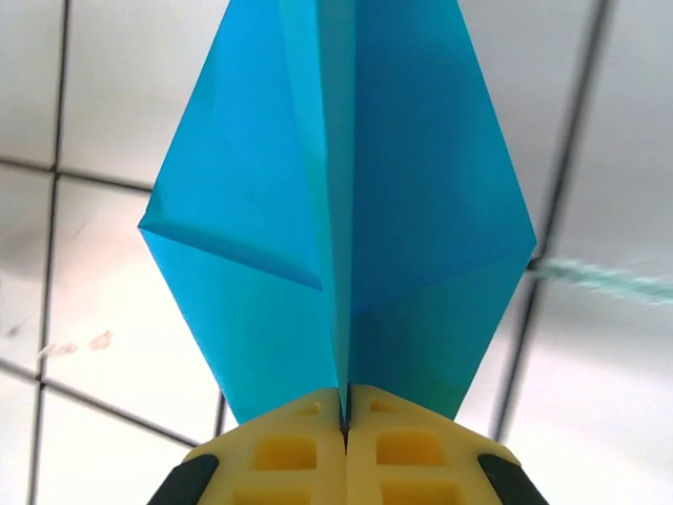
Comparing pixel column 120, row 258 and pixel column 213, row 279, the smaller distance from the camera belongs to pixel column 213, row 279.
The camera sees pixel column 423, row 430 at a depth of 70 mm.
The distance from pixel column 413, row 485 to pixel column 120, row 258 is 159 mm.
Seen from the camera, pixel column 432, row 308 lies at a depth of 92 mm.
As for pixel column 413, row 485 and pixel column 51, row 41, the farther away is pixel column 51, row 41.
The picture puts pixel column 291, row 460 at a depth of 72 mm.
